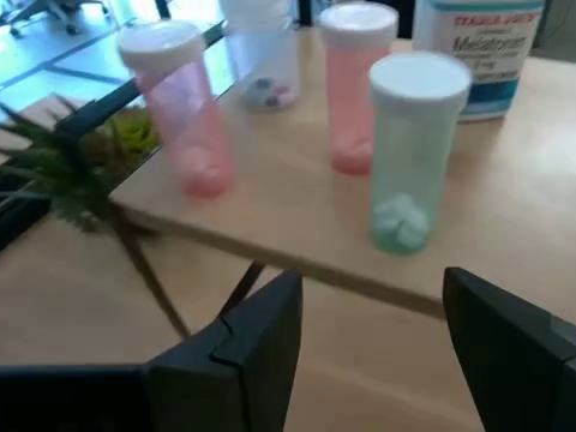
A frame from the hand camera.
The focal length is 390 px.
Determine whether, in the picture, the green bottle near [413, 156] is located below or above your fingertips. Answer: The green bottle near [413, 156] appears above the fingertips in the picture.
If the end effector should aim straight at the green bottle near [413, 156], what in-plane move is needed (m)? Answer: Move 0.010 meters right and 0.033 meters up.
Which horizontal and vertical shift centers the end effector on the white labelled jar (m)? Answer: 0.047 meters right and 0.065 meters up, roughly.
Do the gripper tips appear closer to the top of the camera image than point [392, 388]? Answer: Yes.
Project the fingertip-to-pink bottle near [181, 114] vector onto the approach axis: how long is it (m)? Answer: About 0.046 meters, forward only.
